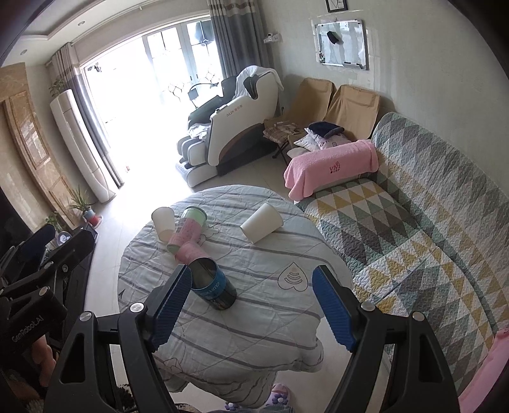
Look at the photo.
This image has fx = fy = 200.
Question: Give me the longest visible dimension of the white paper cup @ (266, 220). Measure in mm.
Answer: About 92 millimetres

Question: Could you estimate how far the white paper cup @ (266, 220) is from the camera? Measure in mm.
Answer: About 455 millimetres

Question: Find the distance between the pink towel @ (310, 171) and the camera. Measure in mm.
Answer: About 955 millimetres

Question: Hey, how wide's the white paper cup @ (266, 220)? Measure in mm.
Answer: About 60 millimetres

